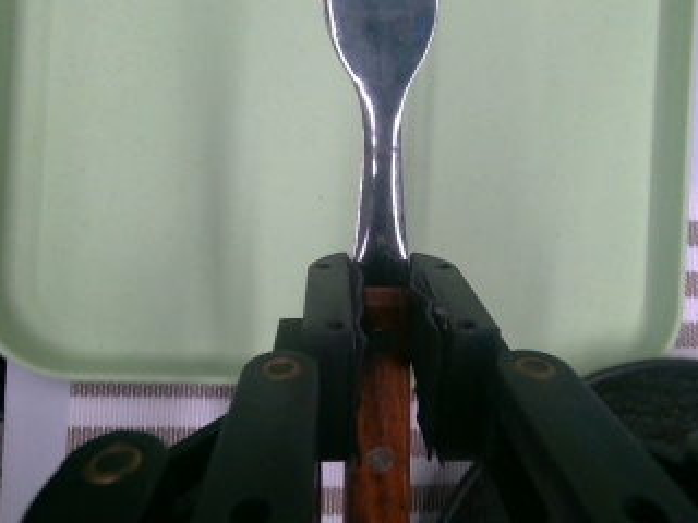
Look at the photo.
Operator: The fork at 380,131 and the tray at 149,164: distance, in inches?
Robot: Best guess: 4.4in.
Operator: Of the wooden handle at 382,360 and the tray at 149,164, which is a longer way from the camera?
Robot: I'd go with the tray.
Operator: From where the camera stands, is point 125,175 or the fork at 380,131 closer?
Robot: Should be the fork at 380,131.
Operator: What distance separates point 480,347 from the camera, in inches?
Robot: Roughly 2.8in.
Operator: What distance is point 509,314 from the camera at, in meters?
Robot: Close to 0.196m.
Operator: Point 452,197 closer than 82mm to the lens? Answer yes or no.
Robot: No
